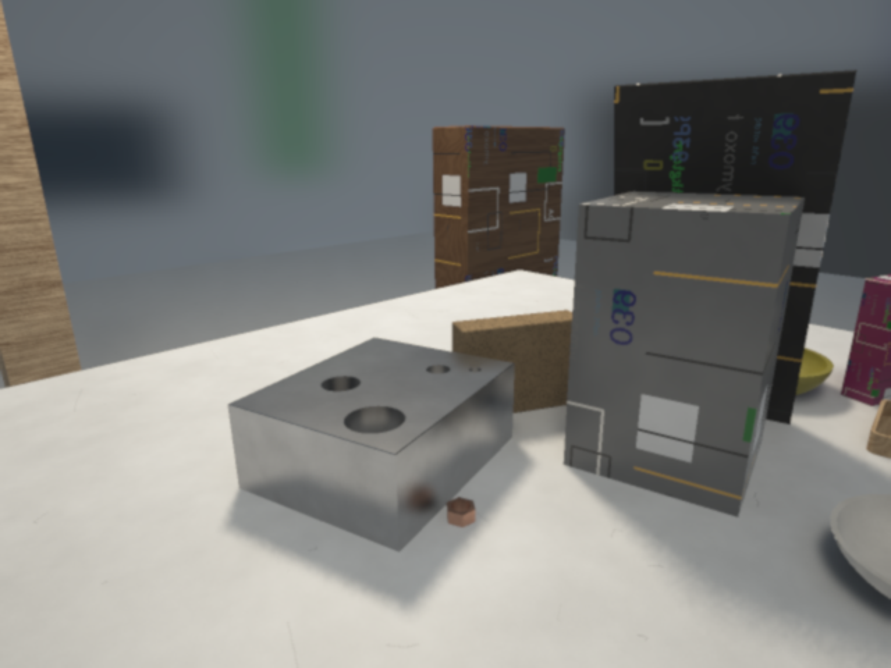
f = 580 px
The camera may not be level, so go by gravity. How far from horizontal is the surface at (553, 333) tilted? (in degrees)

around 90 degrees

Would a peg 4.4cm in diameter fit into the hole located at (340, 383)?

no

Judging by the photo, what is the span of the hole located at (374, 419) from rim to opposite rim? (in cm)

around 3.5cm

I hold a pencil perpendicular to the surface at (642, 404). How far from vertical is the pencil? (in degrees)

around 90 degrees

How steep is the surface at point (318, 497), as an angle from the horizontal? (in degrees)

around 90 degrees

